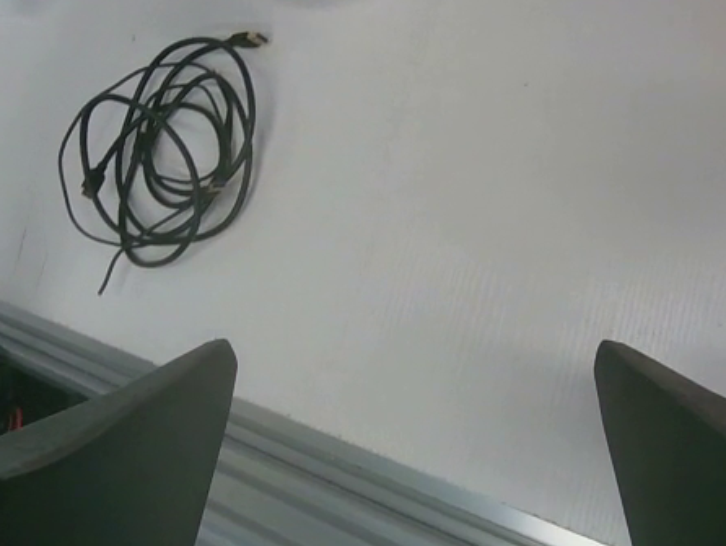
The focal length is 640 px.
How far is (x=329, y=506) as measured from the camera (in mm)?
437

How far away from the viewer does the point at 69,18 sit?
656 mm

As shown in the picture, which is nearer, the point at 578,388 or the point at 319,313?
the point at 578,388

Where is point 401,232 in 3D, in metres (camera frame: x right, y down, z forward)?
(0.027, -0.028, 0.436)

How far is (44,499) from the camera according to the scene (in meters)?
0.079

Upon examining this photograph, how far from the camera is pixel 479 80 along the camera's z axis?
1.383 feet

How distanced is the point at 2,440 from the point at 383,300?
35.1 centimetres

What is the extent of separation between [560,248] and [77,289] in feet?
1.436

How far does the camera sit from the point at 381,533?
1.362ft

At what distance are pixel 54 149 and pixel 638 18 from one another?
0.538 meters

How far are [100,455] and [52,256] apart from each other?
0.587 meters

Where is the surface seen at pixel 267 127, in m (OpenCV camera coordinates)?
(-0.074, -0.114, 0.508)

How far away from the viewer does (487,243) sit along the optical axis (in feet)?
1.324

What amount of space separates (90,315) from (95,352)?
0.112ft

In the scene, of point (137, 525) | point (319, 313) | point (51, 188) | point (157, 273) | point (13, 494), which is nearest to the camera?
point (13, 494)

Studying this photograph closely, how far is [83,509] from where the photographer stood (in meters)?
0.087

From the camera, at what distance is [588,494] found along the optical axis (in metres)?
0.353

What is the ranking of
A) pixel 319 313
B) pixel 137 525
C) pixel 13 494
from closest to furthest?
pixel 13 494 < pixel 137 525 < pixel 319 313

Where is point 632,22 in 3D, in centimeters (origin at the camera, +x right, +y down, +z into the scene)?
(16.4, -15.3, 37.5)

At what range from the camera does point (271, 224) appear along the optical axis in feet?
1.618

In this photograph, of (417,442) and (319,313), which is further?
(319,313)

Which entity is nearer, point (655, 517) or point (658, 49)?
point (655, 517)

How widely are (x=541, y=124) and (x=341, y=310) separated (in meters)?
0.185
